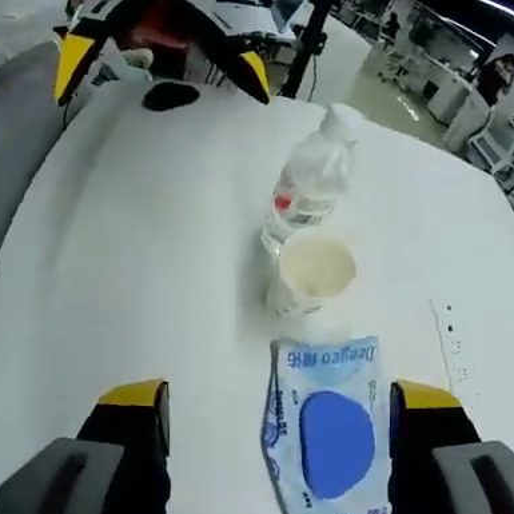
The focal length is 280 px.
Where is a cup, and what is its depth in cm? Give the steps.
Location: (317, 267)
Opposite edges: (276, 267), (345, 288)
Apparent size = √((345 - 276)² + (288 - 267)²) = 72 px
True size ≈ 5.9 cm
Distance = focal length · true size / apparent size = 280 · 5.9 / 72 = 22.9 cm
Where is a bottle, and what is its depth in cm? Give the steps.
Location: (314, 176)
Opposite edges: (283, 167), (340, 195)
Apparent size = √((340 - 283)² + (195 - 167)²) = 64 px
True size ≈ 5.5 cm
Distance = focal length · true size / apparent size = 280 · 5.5 / 64 = 24.1 cm
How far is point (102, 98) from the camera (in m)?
0.405
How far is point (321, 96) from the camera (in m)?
1.802
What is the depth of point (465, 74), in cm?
329.4
